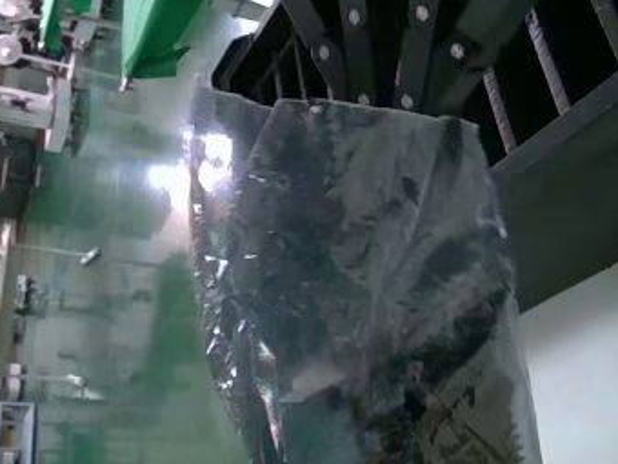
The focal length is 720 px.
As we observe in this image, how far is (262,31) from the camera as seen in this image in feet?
2.247

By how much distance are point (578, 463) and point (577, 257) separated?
13.8 cm

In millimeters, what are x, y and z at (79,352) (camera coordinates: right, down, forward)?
(-1798, 938, 5445)

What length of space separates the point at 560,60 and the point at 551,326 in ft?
0.703

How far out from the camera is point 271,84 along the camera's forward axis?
2.329 ft

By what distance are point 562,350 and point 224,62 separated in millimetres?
426

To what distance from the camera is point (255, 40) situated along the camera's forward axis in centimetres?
69.2

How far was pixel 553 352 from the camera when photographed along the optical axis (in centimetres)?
52.3

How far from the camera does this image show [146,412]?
3.878 metres

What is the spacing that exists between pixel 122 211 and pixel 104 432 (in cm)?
148.9

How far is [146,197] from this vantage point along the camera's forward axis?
446.3cm

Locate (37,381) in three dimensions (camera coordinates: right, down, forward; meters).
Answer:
(-2.679, 1.471, 6.826)

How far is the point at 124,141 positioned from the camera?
16.842 ft

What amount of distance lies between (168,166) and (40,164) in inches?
178.71

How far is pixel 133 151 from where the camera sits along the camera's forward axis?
4884 mm

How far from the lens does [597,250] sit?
46.8cm

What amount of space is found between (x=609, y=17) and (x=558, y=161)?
0.244ft

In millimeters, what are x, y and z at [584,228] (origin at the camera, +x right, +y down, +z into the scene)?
(163, -2, 439)
